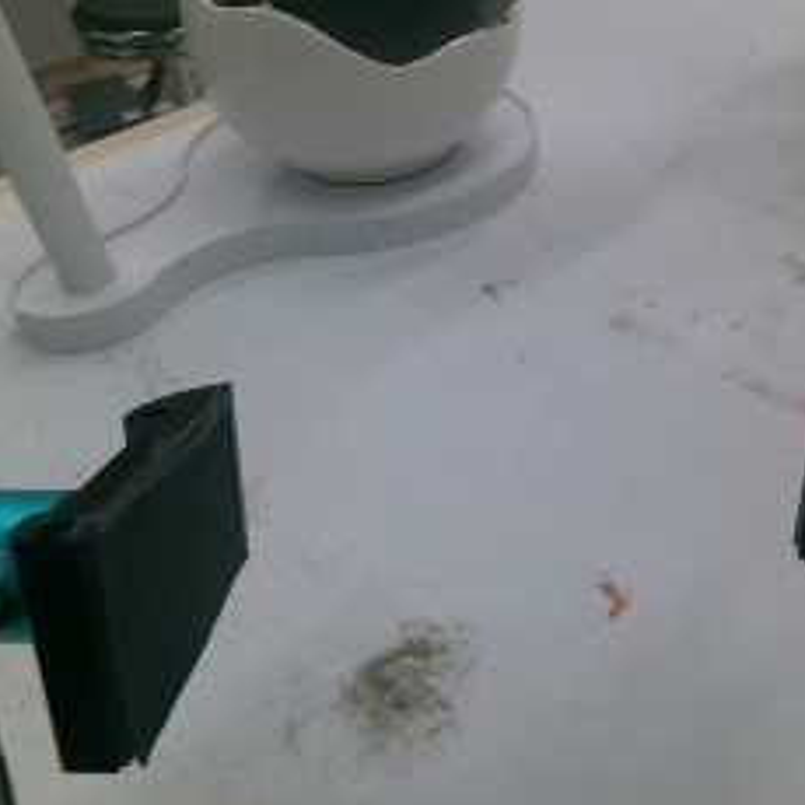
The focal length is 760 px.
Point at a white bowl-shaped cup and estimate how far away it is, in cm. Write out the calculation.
Location: (358, 120)
Edge pixels: (207, 90), (501, 93)
Size in pixels = √((501 − 207)² + (93 − 90)²) = 294 px
Actual size ≈ 11.6 cm
Distance from the camera = focal length × actual size / size in pixels = 760 × 11.6 / 294 = 30.0 cm
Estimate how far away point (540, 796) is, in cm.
15.6
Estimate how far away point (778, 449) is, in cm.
22.0
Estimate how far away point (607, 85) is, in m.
0.44
